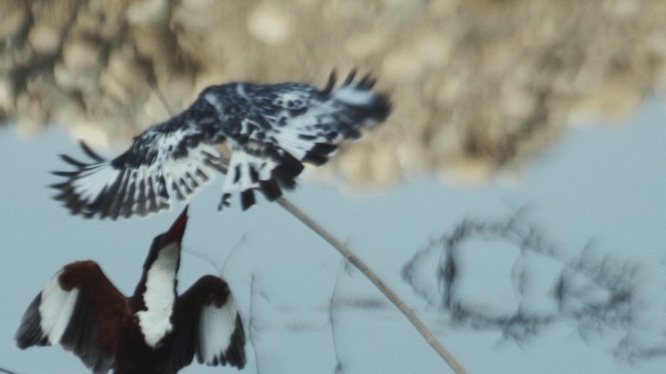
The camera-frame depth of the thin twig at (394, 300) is 205.8 centimeters.
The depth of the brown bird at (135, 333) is 200.6 centimeters.
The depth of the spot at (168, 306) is 198.7 centimeters.
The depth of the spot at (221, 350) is 207.7 centimeters.
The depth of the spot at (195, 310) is 209.7 centimeters.
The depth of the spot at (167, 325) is 199.9 centimeters.
